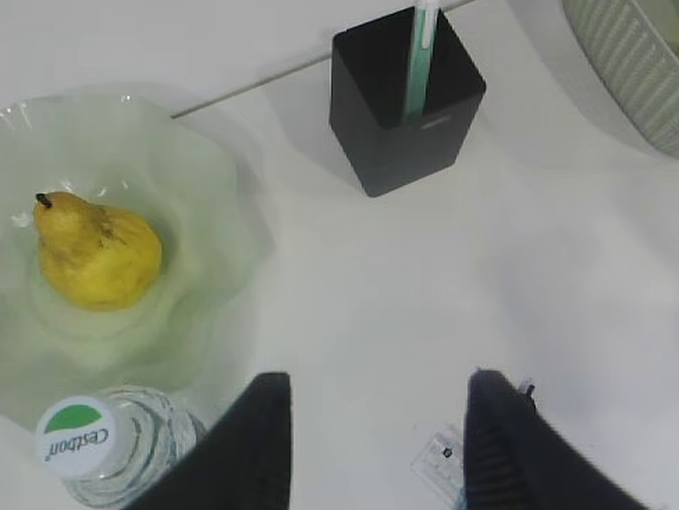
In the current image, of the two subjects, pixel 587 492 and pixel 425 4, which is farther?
pixel 425 4

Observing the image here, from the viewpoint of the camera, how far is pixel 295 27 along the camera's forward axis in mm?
545

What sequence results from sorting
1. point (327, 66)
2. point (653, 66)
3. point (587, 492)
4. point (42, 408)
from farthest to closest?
1. point (327, 66)
2. point (653, 66)
3. point (42, 408)
4. point (587, 492)

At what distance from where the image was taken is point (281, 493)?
10.8 centimetres

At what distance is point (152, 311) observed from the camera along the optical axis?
0.464 meters

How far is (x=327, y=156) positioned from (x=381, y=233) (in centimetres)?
7.2

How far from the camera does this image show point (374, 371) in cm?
45.9

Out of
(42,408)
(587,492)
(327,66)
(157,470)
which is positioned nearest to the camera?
(587,492)

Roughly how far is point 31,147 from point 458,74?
0.934 ft

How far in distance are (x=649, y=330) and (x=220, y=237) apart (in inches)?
11.93

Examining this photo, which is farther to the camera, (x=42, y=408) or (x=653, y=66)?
(x=653, y=66)

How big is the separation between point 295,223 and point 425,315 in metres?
0.113

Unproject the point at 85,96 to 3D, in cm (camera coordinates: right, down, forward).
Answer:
(-16.8, -10.5, 46.1)

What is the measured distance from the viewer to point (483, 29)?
0.552 m

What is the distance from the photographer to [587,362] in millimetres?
466

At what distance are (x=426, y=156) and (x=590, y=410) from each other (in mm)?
203

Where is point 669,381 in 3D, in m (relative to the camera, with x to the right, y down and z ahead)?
(0.226, 0.086, 0.464)

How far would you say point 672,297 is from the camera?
1.586 ft

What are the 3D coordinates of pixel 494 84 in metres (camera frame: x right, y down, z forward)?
(0.123, -0.135, 0.536)

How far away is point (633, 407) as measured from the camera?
1.501ft

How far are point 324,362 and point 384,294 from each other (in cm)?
6.3

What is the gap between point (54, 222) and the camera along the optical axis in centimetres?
39.4
